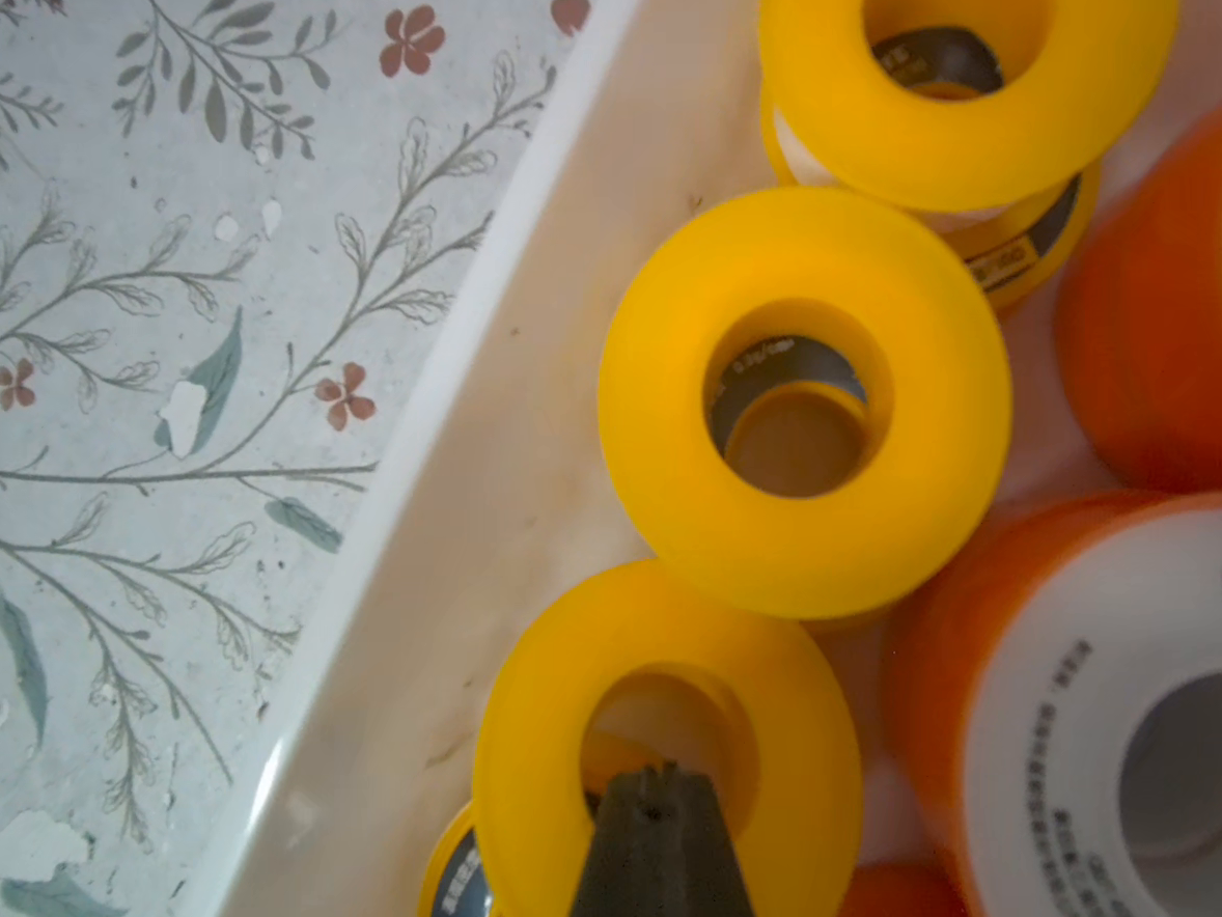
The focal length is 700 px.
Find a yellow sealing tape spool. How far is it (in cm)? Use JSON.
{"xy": [801, 272], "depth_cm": 10.2}
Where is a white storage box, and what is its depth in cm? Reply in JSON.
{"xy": [330, 894], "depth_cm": 10.5}
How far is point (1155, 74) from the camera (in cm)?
9.8
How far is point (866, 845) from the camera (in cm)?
13.3
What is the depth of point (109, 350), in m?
0.170
